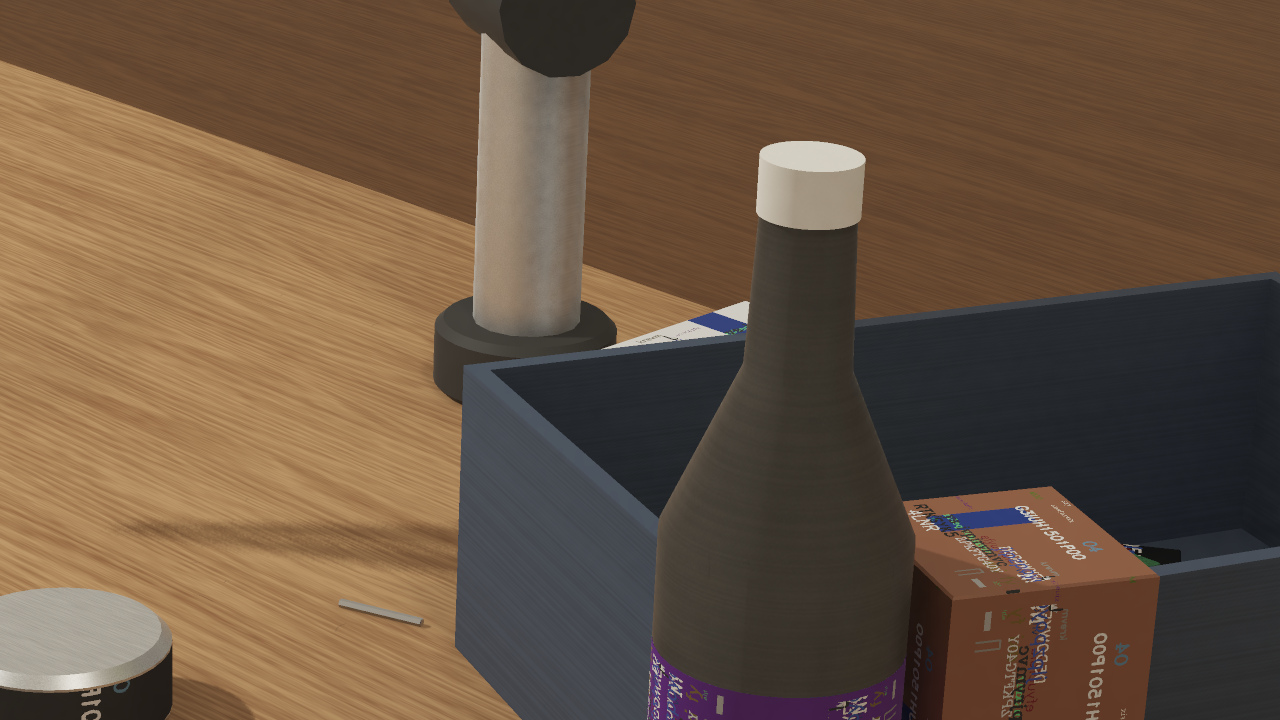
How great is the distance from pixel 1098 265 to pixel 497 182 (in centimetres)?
266.1

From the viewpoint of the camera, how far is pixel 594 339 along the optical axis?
156.0 centimetres

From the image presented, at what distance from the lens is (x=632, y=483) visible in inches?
51.88

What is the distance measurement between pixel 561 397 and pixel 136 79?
3.50 meters

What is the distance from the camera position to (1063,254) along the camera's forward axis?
4.15 meters

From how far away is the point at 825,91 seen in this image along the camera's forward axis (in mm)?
4814

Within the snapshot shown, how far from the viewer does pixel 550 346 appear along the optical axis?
1546 mm

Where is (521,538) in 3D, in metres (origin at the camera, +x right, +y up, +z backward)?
(-0.045, -0.067, -1.240)

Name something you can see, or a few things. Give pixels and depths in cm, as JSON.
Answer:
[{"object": "bottle", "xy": [788, 491], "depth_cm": 93.7}]

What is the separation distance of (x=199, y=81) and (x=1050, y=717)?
382.0cm

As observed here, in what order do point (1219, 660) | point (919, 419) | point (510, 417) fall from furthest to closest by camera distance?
1. point (919, 419)
2. point (510, 417)
3. point (1219, 660)

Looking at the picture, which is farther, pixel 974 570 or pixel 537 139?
pixel 537 139

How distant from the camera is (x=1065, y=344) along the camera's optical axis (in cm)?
138.7

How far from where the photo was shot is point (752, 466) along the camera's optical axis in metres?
0.94

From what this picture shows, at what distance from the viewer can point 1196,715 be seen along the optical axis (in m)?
1.15

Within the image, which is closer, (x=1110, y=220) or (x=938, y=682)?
(x=938, y=682)

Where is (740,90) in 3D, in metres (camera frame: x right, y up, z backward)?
(0.146, 0.392, -4.798)

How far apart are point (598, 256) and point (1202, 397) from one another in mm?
2651
